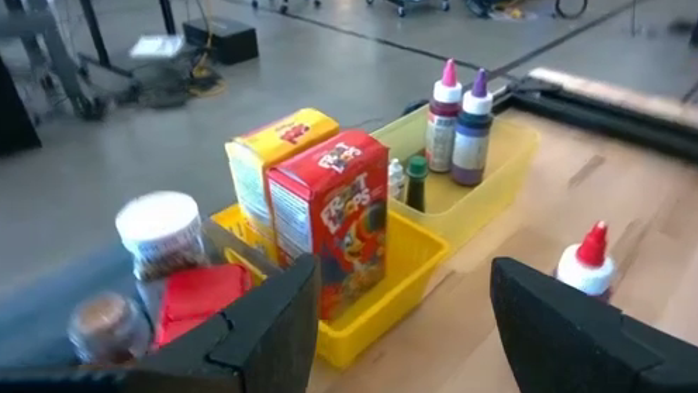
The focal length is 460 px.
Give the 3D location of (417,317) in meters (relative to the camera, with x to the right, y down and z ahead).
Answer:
(0.051, 0.090, 0.339)

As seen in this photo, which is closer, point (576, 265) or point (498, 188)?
point (576, 265)

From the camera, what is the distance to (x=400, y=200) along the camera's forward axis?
0.42 meters

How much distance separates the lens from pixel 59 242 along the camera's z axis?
68.16 inches

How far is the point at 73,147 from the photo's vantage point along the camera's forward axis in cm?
232.0

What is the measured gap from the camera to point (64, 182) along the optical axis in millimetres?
2062

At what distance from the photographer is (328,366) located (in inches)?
12.13

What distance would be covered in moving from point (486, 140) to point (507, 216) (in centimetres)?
7.7

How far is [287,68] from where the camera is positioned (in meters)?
3.12

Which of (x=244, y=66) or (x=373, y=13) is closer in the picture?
(x=244, y=66)

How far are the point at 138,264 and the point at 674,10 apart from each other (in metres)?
5.30

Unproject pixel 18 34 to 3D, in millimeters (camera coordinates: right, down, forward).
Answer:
(-1557, -765, 2185)

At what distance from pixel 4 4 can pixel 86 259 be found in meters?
3.17

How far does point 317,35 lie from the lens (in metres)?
3.66

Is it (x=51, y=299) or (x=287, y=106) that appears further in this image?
(x=287, y=106)

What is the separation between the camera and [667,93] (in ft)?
8.70

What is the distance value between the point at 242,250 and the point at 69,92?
2733 millimetres

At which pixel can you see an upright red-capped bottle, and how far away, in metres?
(586,261), 0.243 metres
